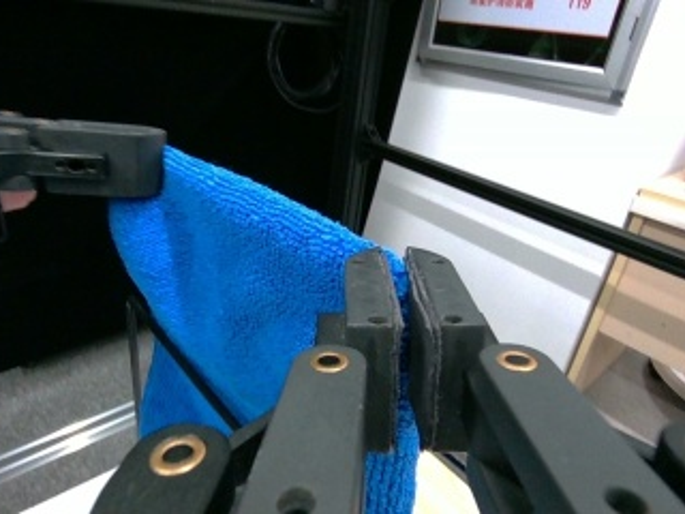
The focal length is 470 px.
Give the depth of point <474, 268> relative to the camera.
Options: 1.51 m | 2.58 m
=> 1.51 m
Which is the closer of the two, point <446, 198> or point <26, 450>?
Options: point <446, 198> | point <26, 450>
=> point <26, 450>
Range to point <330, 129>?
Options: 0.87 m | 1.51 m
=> 1.51 m
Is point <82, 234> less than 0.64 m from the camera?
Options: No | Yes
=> No
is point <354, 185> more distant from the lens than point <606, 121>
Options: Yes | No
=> Yes
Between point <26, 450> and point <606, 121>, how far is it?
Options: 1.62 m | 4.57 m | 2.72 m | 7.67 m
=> 1.62 m
